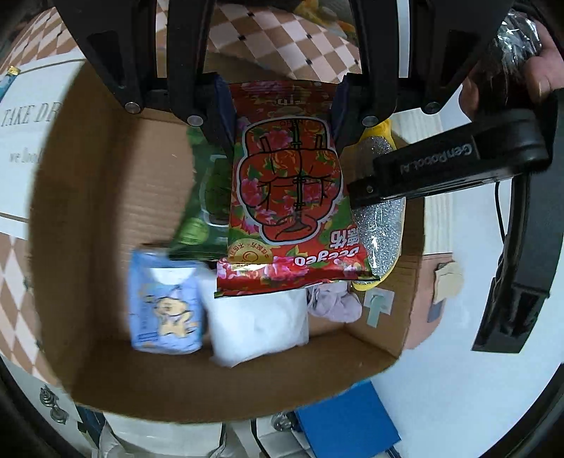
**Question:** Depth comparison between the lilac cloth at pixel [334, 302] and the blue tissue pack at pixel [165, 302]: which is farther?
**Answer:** Probably the lilac cloth.

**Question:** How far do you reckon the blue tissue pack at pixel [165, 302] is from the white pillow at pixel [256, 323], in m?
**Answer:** Close to 0.088 metres.

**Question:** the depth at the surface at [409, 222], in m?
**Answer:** Roughly 0.234 metres.

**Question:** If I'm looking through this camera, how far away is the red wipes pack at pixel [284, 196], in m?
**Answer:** Close to 0.088 metres.

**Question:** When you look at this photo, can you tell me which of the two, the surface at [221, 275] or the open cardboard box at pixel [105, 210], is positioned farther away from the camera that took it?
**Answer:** The open cardboard box at pixel [105, 210], it's more distant.

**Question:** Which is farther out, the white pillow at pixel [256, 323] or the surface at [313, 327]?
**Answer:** My answer is the surface at [313, 327].

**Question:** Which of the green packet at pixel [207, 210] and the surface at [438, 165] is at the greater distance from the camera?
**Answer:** The green packet at pixel [207, 210], by depth.

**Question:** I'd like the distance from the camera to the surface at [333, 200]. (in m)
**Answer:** 0.088 metres or so.

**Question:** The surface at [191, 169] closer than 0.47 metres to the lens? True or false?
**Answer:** true

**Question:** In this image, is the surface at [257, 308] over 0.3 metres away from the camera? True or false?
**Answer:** false

